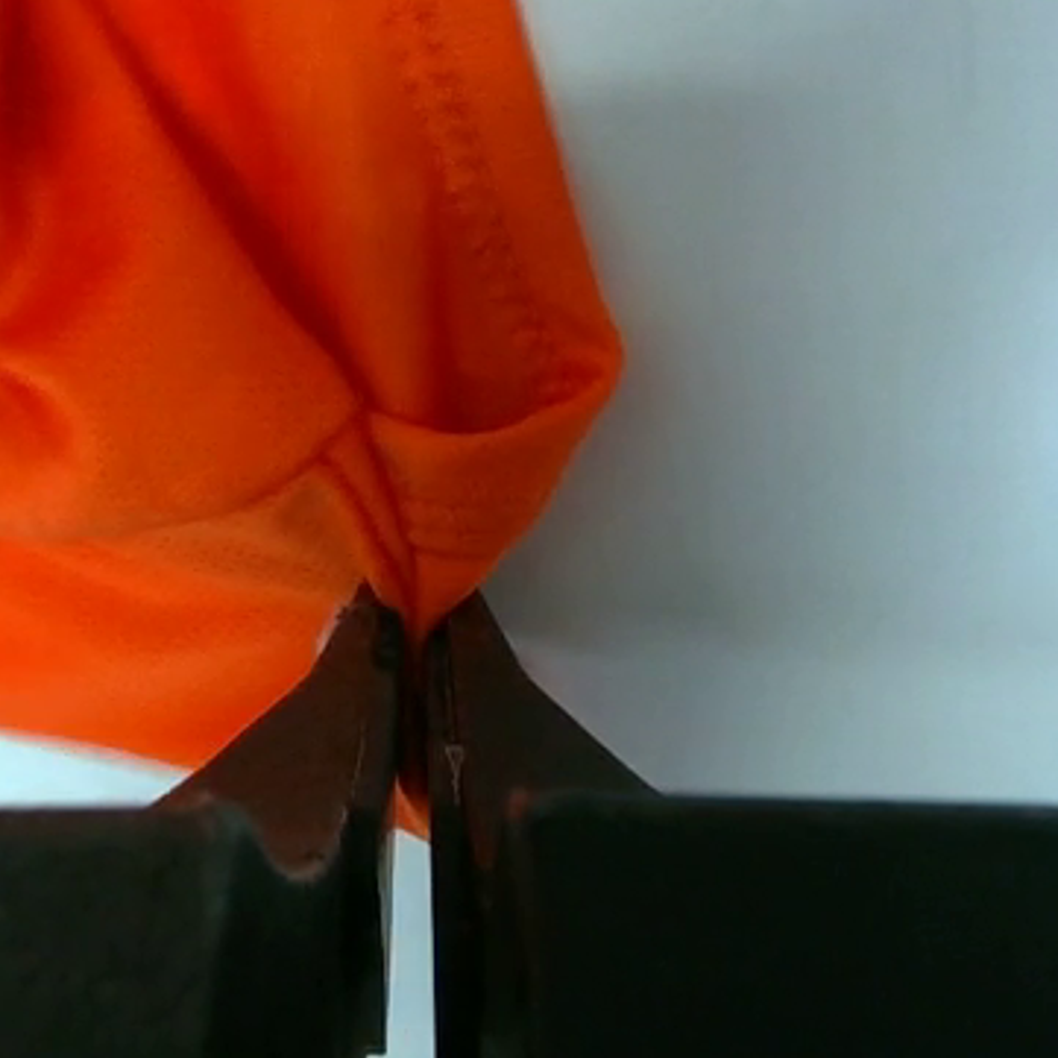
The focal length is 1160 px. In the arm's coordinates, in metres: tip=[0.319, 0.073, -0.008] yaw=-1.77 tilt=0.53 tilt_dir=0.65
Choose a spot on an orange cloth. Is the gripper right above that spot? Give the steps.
Orange cloth: pixel (30, 259)
Going straight down, the gripper lands at: (421, 582)
Gap right in the image ≈ -0.043 m
Gap up in the image ≈ 0.045 m
Image right, in the arm's axes = (cos(yaw), sin(yaw)) = (cos(-1.77), sin(-1.77)) = (-0.198, -0.980)
Image up, in the arm's axes = (-sin(yaw), cos(yaw)) = (0.980, -0.198)
Move = gap right × image right + gap up × image up = -0.043 × (-0.198, -0.980) + 0.045 × (0.980, -0.198) = (0.053, 0.033) m
New position = tip + move = (0.319, 0.073) + (0.053, 0.033) = (0.372, 0.106) m
Length of the move = √(0.053² + 0.033²) = 0.062 m
Lined up (within 0.02 m)? 0.062 ≥ 0.02, so no
